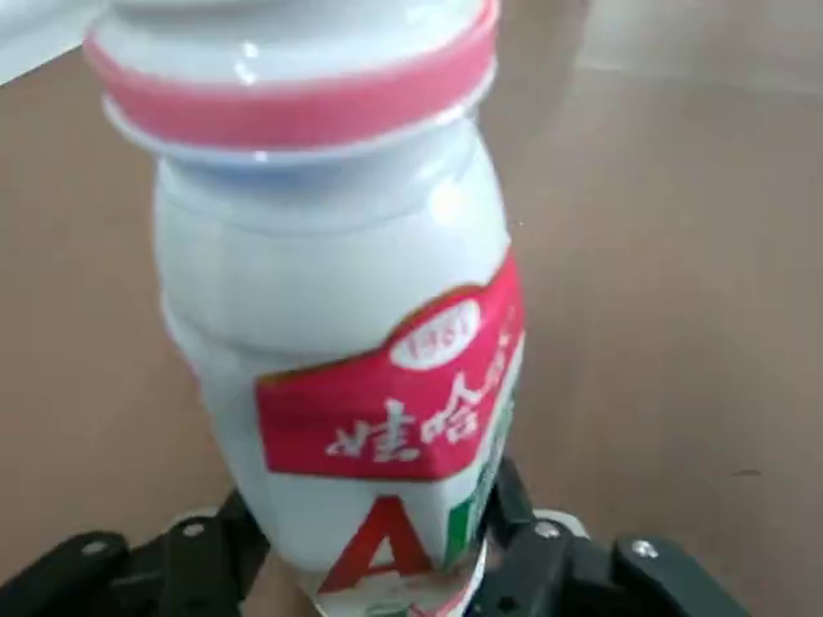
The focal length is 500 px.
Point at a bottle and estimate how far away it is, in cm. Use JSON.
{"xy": [341, 302], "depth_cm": 6.2}
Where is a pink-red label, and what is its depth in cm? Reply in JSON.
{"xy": [401, 410], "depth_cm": 7.2}
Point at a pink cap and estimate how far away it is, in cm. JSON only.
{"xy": [343, 109], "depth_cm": 5.3}
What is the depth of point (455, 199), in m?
0.07
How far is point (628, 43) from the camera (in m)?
0.49
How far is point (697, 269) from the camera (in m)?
0.28
